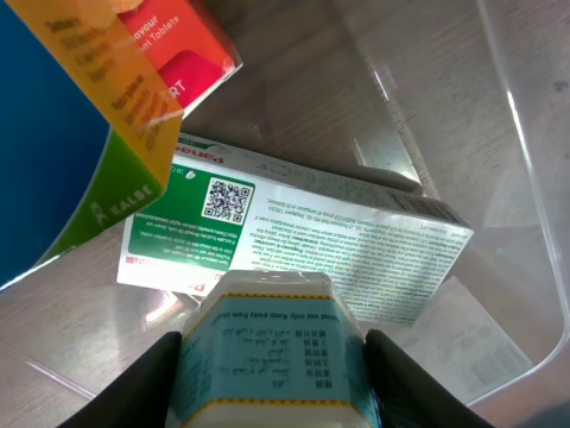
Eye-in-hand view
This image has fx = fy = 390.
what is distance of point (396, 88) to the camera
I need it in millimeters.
148 millimeters.
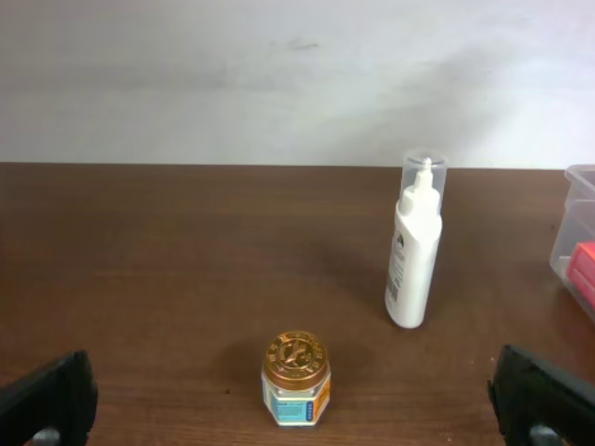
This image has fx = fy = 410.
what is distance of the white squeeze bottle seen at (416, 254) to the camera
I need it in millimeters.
300 millimeters.
